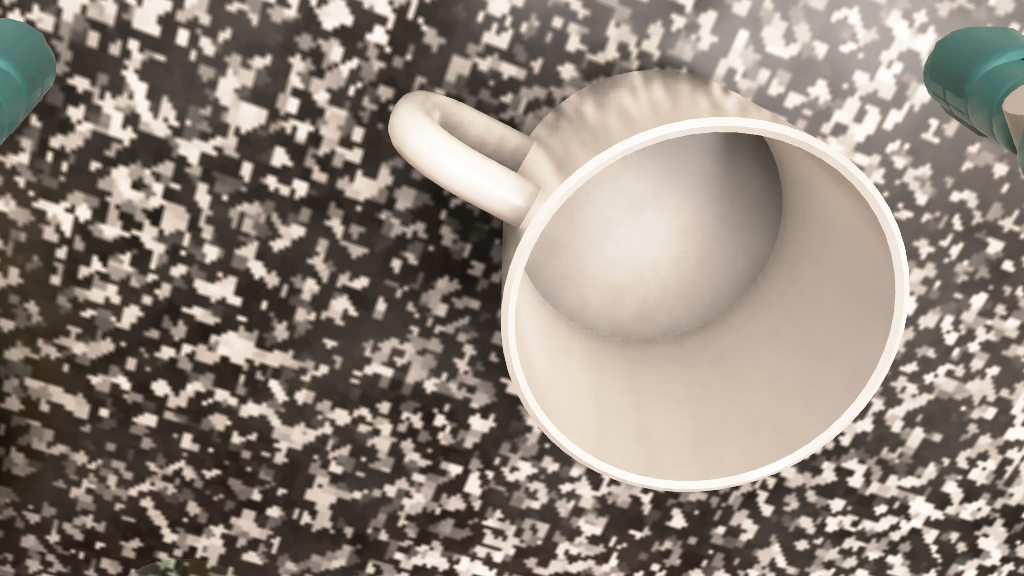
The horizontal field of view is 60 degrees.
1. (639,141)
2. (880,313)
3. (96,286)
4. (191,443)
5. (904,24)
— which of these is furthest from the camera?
(191,443)

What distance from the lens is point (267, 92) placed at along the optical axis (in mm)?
254

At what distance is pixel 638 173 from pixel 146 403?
0.174 metres

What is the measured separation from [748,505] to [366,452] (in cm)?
13.4

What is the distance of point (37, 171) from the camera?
26.1 centimetres

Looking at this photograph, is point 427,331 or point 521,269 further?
point 427,331

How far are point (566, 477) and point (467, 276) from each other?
8.1cm

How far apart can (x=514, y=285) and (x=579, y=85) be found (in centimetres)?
8.8

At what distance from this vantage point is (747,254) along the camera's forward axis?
27.1cm

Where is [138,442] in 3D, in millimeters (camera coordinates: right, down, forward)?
(-124, 51, 297)

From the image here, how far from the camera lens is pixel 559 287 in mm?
273

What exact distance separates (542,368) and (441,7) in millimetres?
104

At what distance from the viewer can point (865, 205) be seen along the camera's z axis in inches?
7.57

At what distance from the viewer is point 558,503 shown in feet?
1.019

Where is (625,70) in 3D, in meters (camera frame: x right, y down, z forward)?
(0.032, -0.062, 0.255)

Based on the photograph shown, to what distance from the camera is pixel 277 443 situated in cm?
29.8

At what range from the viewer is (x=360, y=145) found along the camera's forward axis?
26.1 centimetres

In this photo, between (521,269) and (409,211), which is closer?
(521,269)

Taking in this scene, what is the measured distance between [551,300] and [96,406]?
15.2 centimetres

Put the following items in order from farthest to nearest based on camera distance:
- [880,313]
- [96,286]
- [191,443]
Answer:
[191,443], [96,286], [880,313]

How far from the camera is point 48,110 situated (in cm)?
25.5

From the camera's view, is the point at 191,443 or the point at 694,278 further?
the point at 191,443

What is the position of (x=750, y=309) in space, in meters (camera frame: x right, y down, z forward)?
(0.071, 0.006, 0.268)
